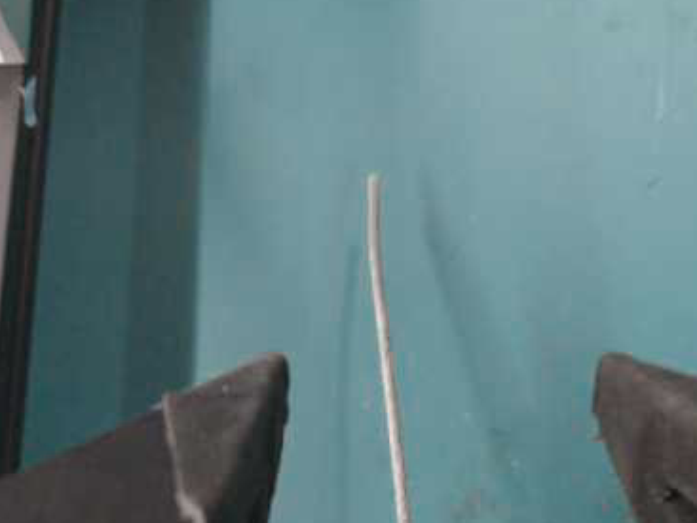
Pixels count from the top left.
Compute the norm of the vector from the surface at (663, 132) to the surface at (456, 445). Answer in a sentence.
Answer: The direct distance between the surface at (663, 132) and the surface at (456, 445) works out to 8.0 centimeters.
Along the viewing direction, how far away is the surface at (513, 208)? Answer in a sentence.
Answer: The range from the camera to the surface at (513, 208) is 25.4 centimeters.
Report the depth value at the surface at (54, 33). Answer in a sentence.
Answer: From where the picture was taken, the surface at (54, 33) is about 24.9 centimeters away.
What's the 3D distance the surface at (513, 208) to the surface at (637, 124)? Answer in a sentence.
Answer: In the real scene, the surface at (513, 208) and the surface at (637, 124) are separated by 3.2 centimeters, point to point.
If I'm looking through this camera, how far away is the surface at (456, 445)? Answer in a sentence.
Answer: The surface at (456, 445) lies at roughly 23.4 centimeters from the camera.
